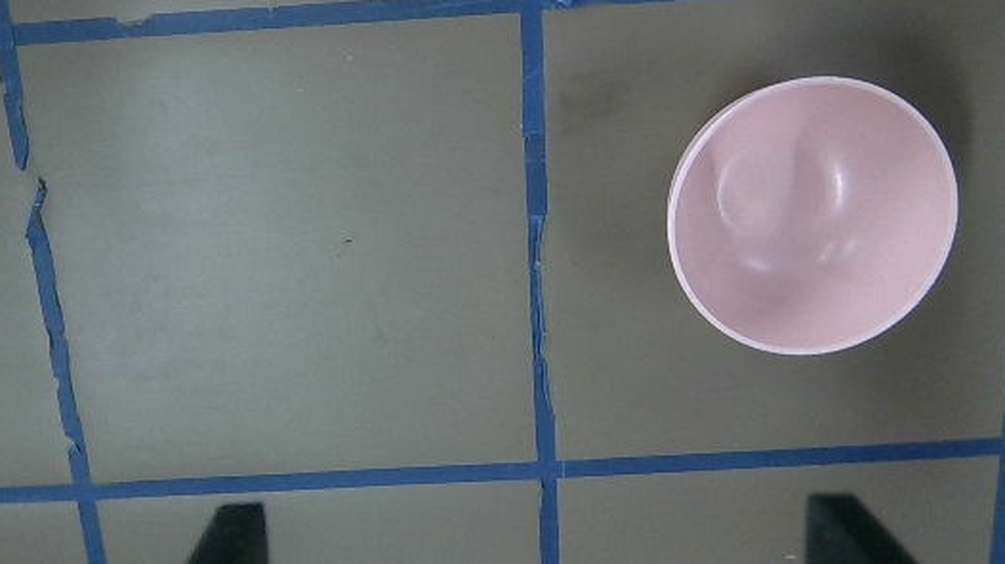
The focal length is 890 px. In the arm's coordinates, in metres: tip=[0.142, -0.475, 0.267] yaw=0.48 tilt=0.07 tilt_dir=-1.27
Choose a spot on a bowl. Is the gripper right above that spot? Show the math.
Bowl: at (815, 189)
Going straight down, the gripper lands at: (502, 224)
Error right in the image ≈ 0.146 m
Error up in the image ≈ 0.014 m
Image right, in the arm's axes = (cos(yaw), sin(yaw)) = (cos(0.48), sin(0.48)) = (0.887, 0.462)
Image up, in the arm's axes = (-sin(yaw), cos(yaw)) = (-0.462, 0.887)
Move = error right × image right + error up × image up = 0.146 × (0.887, 0.462) + 0.014 × (-0.462, 0.887) = (0.123, 0.080) m
Goal = tip + move = (0.142, -0.475) + (0.123, 0.080) = (0.265, -0.395) m
Distance to move = √(0.123² + 0.080²) = 0.147 m
Lined up (within 0.02 m)? 0.147 ≥ 0.02, so no
